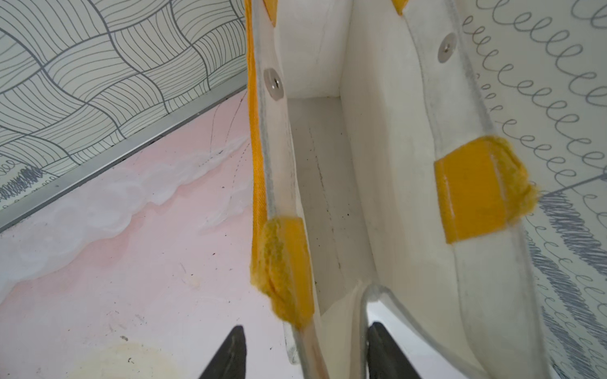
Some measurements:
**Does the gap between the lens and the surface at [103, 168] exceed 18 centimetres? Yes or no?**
yes

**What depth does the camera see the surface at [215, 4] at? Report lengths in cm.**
31.0

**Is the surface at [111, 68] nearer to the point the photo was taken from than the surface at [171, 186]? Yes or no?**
yes

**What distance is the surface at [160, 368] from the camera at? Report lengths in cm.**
29.3

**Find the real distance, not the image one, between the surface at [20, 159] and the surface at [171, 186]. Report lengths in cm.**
17.0

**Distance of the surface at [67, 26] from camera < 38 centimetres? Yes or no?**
yes

